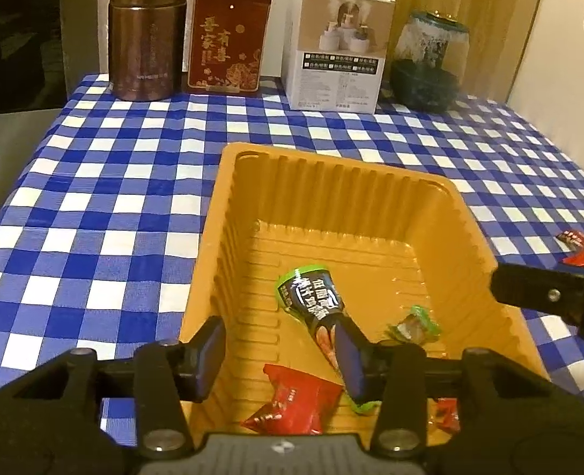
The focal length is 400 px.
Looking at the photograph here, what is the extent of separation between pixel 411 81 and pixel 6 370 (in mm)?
654

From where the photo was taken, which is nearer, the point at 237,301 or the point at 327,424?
the point at 327,424

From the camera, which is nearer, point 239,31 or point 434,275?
point 434,275

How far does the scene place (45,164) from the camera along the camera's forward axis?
1.231 ft

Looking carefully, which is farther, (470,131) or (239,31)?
(470,131)

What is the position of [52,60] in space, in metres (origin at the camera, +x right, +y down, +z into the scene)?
(-0.449, -0.332, 0.602)

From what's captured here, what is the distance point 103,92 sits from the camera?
1.733 ft

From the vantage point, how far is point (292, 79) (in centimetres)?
54.3

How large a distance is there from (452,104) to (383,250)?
0.478 metres

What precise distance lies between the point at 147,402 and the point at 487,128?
72.0cm

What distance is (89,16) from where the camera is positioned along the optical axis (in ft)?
2.335

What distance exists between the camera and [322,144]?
1.641ft

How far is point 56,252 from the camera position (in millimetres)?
292

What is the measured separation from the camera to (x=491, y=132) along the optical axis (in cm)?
63.2

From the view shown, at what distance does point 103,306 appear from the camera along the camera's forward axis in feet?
0.868

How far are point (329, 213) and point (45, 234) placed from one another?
25.7 centimetres

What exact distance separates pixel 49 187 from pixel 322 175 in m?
0.271

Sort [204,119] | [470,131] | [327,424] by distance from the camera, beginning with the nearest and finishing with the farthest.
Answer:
1. [327,424]
2. [204,119]
3. [470,131]

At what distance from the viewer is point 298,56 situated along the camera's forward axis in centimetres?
51.8

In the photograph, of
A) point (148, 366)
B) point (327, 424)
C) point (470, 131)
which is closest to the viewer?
point (148, 366)

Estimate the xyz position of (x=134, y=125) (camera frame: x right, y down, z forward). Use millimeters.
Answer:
(-200, -142, 468)

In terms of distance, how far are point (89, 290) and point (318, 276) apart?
0.568ft

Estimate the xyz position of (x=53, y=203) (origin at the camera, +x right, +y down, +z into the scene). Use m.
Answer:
(-0.228, -0.032, 0.335)
